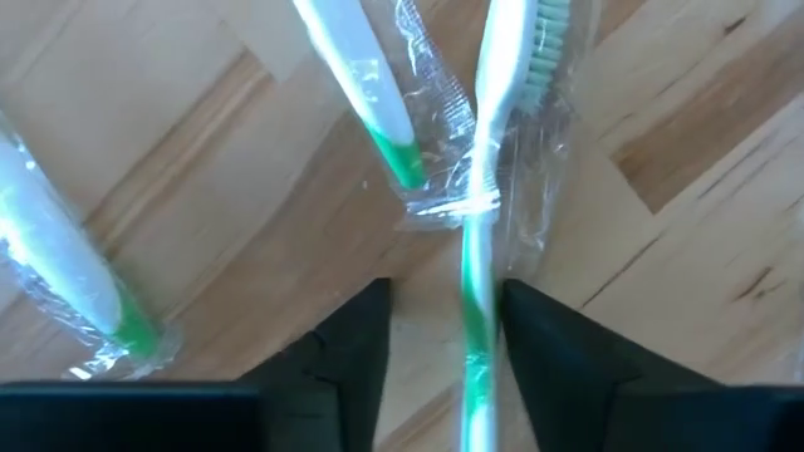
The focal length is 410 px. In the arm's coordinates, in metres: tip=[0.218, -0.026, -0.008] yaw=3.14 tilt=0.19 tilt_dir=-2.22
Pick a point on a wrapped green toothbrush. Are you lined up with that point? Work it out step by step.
Wrapped green toothbrush: pixel (484, 226)
Where the gripper would land: (442, 300)
Error right in the image: about 0.007 m
Error up in the image: about 0.022 m
Image right, in the arm's axes = (cos(yaw), sin(yaw)) = (cos(3.14), sin(3.14)) = (-1.000, 0.002)
Image up, in the arm's axes = (-sin(yaw), cos(yaw)) = (-0.002, -1.000)
Move = error right * image right + error up * image up = 0.007 * (-1.000, 0.002) + 0.022 * (-0.002, -1.000) = (-0.007, -0.022) m
Goal = tip + move = (0.218, -0.026) + (-0.007, -0.022) = (0.211, -0.048) m
Length of the move = sqrt((-0.007)^2 + (-0.022)^2) = 0.023 m
Lined up (within 0.02 m)? 0.023 >= 0.02, so no
